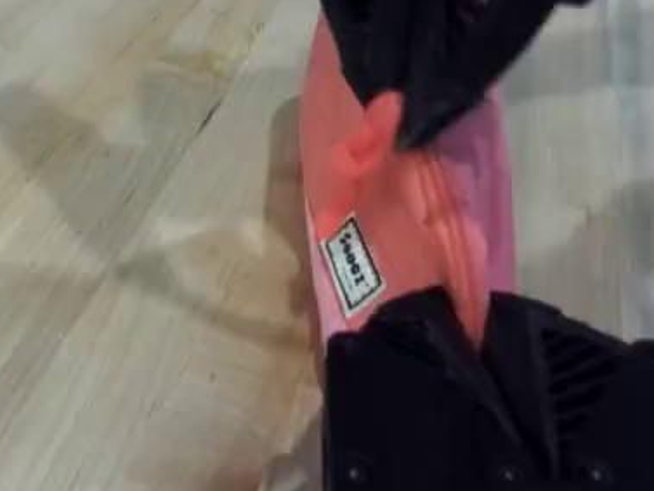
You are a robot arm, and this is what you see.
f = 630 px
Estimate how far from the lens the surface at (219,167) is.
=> Approx. 31.9 centimetres.
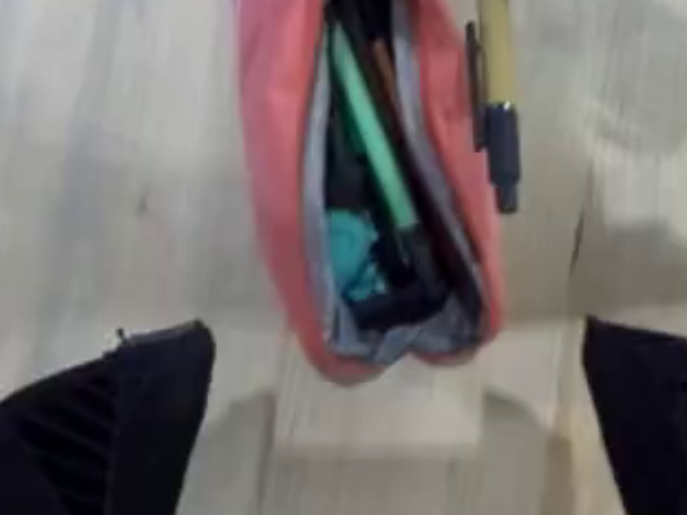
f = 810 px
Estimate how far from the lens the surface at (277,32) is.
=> Approx. 32.1 centimetres.
